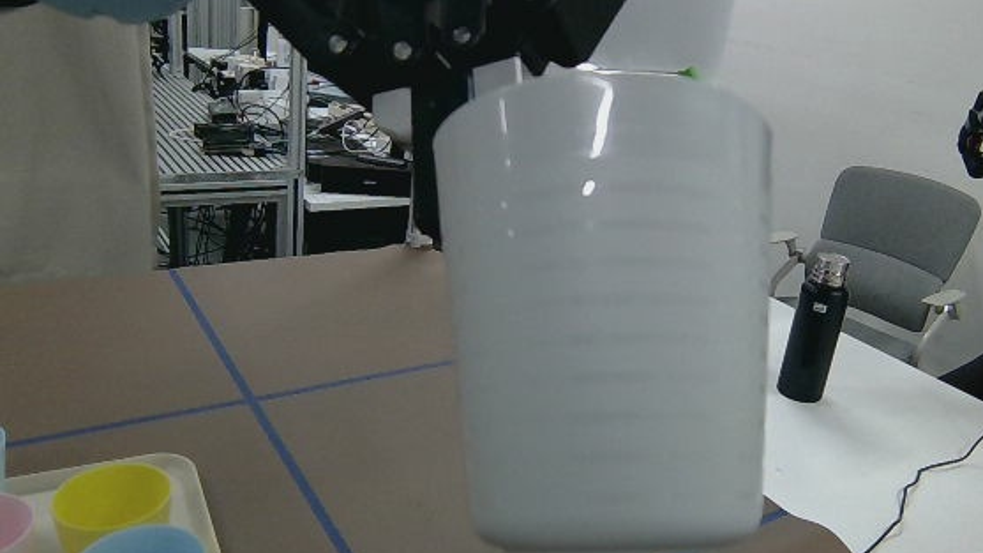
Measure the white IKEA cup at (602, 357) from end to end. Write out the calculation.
True span ≈ 9.6 cm
Endpoints: (602, 75), (602, 546)
Span in the image = 546 - 75 = 471 px
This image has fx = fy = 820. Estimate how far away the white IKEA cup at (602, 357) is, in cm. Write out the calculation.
Distance = focal length · true span / span in the image = 820 · 9.6 / 471 = 16.7 cm
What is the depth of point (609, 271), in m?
0.166
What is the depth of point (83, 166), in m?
1.555
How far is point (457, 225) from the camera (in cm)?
18.3
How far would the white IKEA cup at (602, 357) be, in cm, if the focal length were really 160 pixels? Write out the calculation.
Distance = focal length · true span / span in the image = 160 · 9.6 / 471 = 3.3 cm
